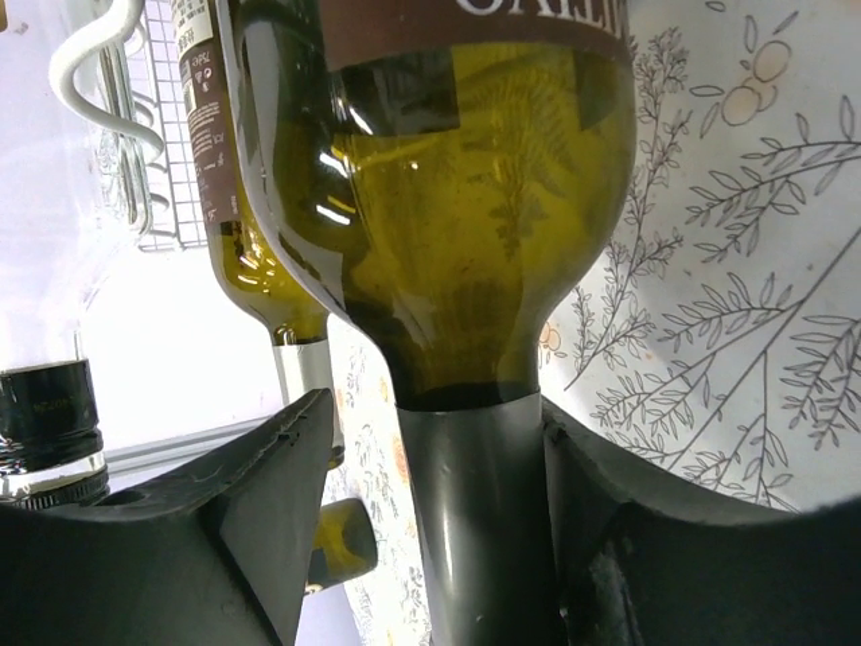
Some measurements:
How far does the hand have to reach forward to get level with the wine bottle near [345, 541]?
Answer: 8.0 centimetres
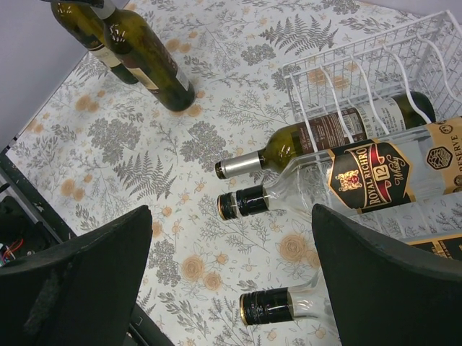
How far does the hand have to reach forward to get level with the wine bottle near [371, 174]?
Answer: 7.7 centimetres
